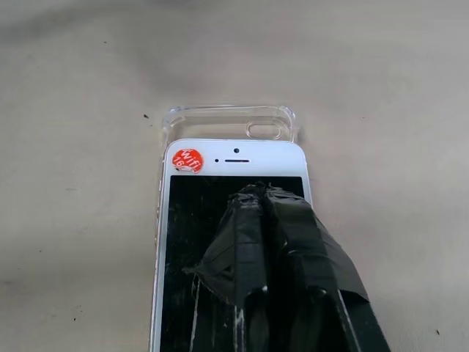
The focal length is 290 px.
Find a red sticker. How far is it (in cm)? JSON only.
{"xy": [187, 159], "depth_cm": 11.3}
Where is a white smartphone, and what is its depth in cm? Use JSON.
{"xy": [206, 170], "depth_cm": 11.3}
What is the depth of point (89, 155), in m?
0.121
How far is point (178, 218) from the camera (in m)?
0.105
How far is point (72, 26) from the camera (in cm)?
14.6
